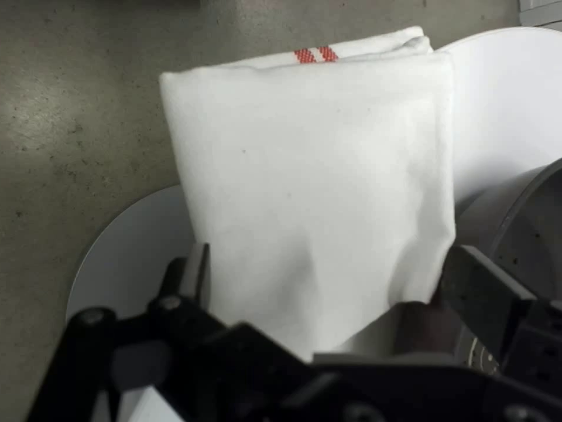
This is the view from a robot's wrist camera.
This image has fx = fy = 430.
Need the farther of point 374,316 and point 151,136 from the camera. Answer: Measured from the camera, the farther of point 374,316 and point 151,136 is point 151,136.
Point 124,265: how much farther than point 557,58? Answer: The depth of point 124,265 minus the depth of point 557,58 comes out to 52.8 cm.
Can you tell how far point 88,237 is from the camera? Answer: The range from the camera to point 88,237 is 86.5 cm.
depth of point 540,365 Answer: Seen from the camera, point 540,365 lies at a depth of 9.4 cm.
